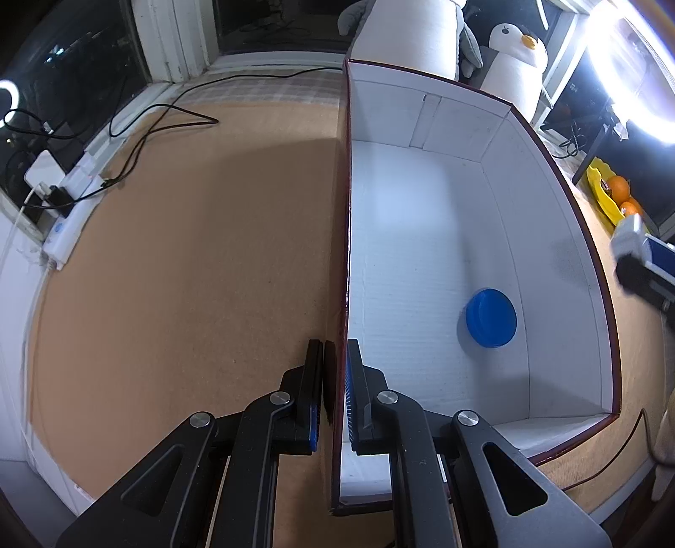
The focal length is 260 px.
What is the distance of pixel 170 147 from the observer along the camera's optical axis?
0.261 metres

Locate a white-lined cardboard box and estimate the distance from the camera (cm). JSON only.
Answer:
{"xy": [549, 235], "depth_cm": 17.1}

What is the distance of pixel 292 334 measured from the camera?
0.182 m

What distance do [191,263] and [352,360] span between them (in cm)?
17.3

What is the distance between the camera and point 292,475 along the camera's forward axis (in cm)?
14.0

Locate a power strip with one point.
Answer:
(70, 210)

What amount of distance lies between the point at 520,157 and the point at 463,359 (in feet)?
0.692

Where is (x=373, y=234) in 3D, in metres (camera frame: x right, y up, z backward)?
(0.031, 0.034, -0.221)

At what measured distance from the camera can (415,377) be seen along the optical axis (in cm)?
17.5

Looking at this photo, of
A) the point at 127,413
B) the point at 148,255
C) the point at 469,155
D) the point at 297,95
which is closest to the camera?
the point at 127,413

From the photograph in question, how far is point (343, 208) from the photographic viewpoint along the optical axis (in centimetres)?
11.0

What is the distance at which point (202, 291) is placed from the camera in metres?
0.189

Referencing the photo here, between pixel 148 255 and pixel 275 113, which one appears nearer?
pixel 148 255

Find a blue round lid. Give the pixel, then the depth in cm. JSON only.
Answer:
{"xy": [491, 318], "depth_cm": 18.4}

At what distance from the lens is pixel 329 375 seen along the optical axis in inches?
3.56

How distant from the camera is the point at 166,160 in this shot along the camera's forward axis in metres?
0.251

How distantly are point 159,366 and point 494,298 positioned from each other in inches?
11.01

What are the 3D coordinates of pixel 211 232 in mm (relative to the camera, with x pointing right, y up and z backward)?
(-112, 38, -212)

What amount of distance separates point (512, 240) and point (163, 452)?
0.306m

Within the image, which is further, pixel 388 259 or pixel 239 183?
pixel 239 183
